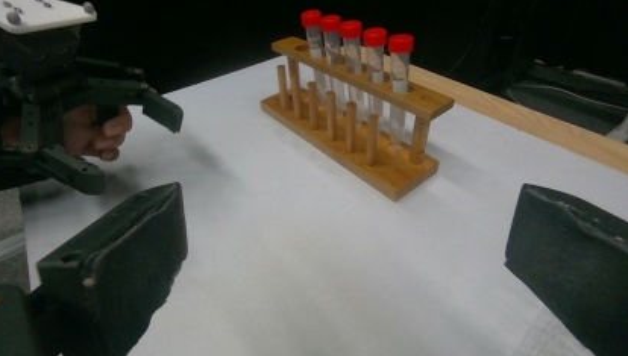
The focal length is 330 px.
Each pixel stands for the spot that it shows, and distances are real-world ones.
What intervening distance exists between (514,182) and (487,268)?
4.62 inches

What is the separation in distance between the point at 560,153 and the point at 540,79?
179.1 cm

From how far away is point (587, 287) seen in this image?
6.5cm

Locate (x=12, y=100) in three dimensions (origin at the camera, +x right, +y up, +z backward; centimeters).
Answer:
(-22.2, 5.7, -24.0)

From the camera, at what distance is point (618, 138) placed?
1.34 m

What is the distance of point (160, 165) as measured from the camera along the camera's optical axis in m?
0.38

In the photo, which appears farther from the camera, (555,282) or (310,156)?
(310,156)

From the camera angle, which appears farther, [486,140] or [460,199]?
[486,140]

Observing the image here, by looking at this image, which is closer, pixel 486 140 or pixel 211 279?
pixel 211 279

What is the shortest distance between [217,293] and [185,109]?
1.017 feet

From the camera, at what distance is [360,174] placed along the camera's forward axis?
0.34 metres

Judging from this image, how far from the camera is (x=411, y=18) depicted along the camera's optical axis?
4.785 ft

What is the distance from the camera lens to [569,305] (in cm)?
6.9

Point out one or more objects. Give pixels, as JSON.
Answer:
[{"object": "rack", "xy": [355, 124]}]

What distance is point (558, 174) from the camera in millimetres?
337

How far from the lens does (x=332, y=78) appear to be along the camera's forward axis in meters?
0.37

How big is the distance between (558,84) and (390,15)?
1.01 m

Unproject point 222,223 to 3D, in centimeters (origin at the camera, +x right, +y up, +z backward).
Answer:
(-8.6, -4.2, -30.8)
